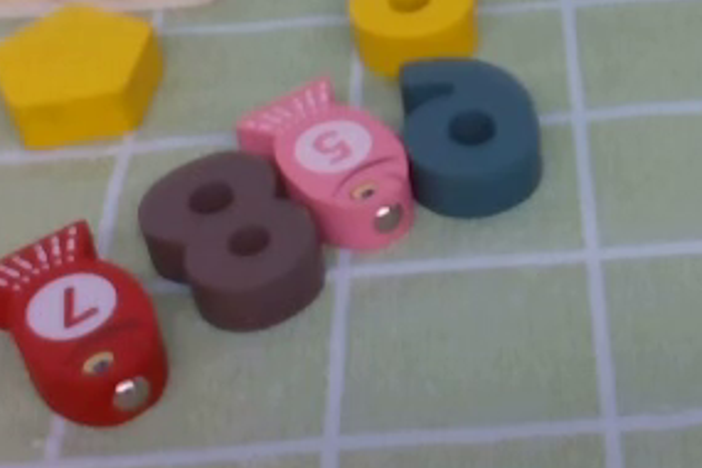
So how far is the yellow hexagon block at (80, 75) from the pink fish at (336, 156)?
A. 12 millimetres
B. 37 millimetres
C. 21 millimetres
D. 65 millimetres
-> D
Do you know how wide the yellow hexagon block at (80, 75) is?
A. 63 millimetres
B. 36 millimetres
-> B
